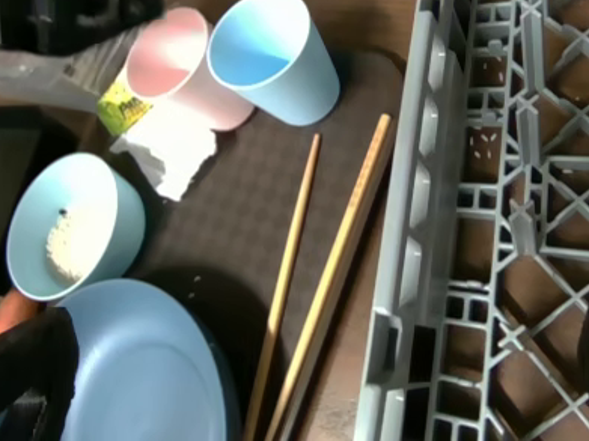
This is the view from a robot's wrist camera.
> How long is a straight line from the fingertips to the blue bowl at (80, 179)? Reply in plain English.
Distance from the fingertips to the blue bowl at (80, 179): 40 centimeters.
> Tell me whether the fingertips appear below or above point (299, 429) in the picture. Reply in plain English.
In the picture, the fingertips are above point (299, 429).
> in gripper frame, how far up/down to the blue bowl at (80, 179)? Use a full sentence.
For the arm to point straight at the blue bowl at (80, 179), its up/down shift in the tool frame is 11 centimeters down.
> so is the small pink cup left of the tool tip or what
yes
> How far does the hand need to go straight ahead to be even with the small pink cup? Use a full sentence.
To be level with the small pink cup, the gripper must still advance 31 centimeters.
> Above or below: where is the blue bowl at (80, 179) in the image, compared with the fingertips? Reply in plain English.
The blue bowl at (80, 179) appears above the fingertips in the image.
